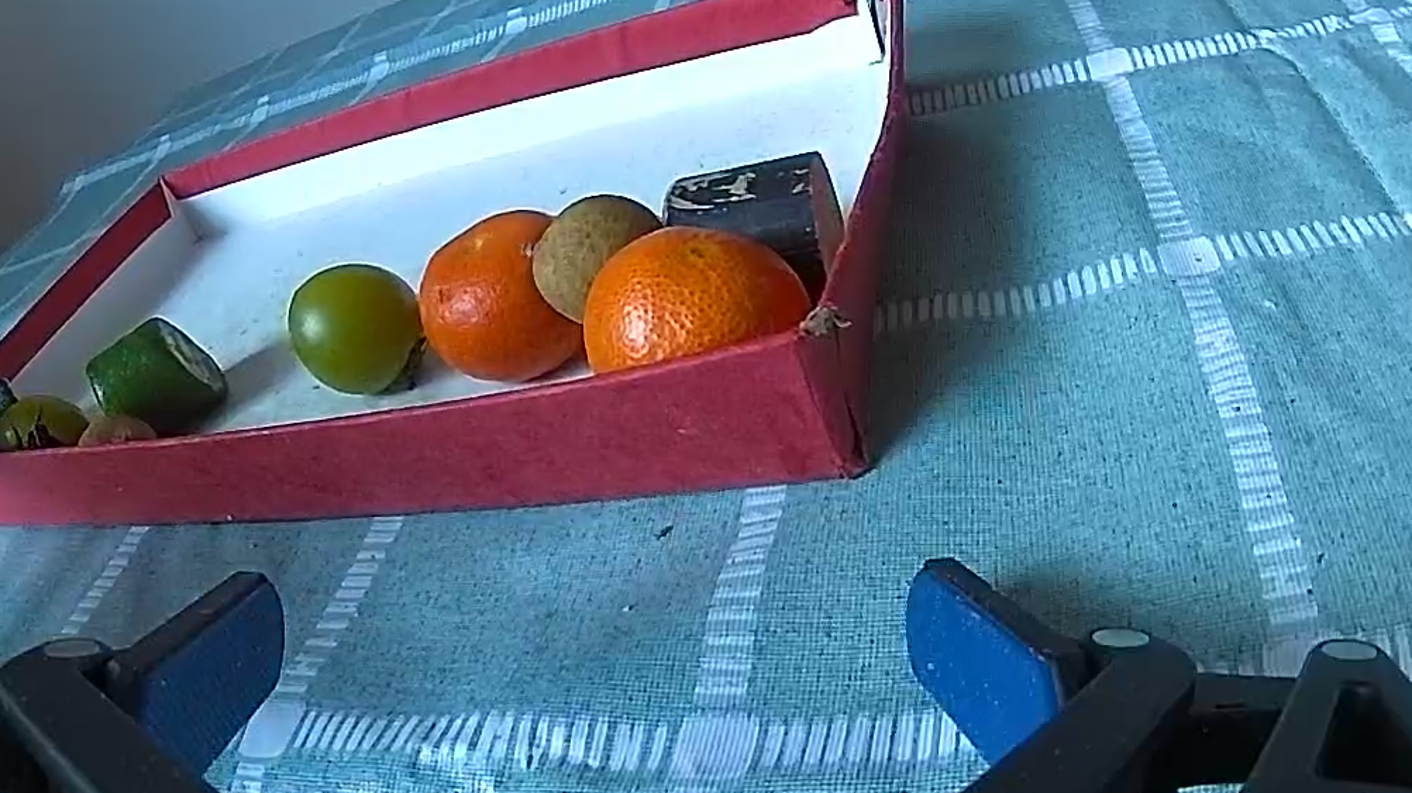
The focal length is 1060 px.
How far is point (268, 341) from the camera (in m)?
0.334
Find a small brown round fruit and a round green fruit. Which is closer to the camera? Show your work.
Small brown round fruit: at (588, 230), depth ≈ 22.9 cm
Round green fruit: at (353, 319), depth ≈ 26.7 cm
Compare the depths: 22.9 < 26.7
Answer: small brown round fruit
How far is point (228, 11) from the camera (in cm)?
92.2
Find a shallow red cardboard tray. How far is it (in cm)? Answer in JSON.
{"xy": [775, 407], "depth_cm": 18.4}
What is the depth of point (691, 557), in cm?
19.1
